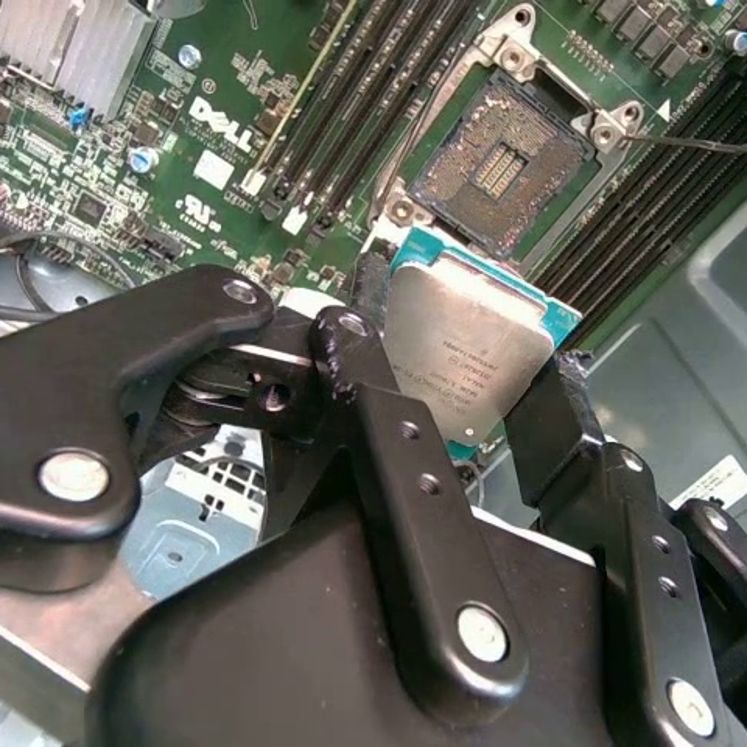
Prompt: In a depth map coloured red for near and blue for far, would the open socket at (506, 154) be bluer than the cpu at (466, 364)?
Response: yes

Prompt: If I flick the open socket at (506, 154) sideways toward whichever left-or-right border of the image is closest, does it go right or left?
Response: right

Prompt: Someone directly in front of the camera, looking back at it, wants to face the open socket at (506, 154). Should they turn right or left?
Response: left

